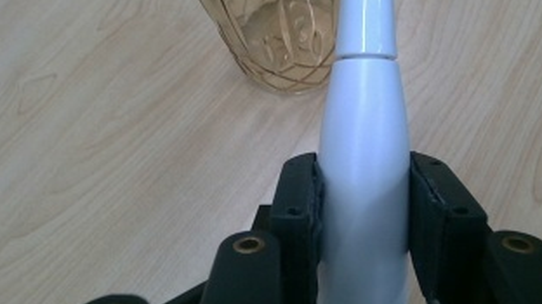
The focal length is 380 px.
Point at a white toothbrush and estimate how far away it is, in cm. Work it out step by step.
Position in the image: (363, 216)
Opposite edges: (318, 162), (408, 163)
Size in pixels = sqrt((408 - 318)^2 + (163 - 162)^2) = 90 px
True size: about 2.3 cm
Depth = focal length * true size / size in pixels = 380 * 2.3 / 90 = 9.7 cm
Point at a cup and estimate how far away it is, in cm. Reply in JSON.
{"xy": [270, 28], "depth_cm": 15.3}
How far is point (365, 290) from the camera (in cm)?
9.3
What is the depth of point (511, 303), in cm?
6.0
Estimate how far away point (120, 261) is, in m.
0.20
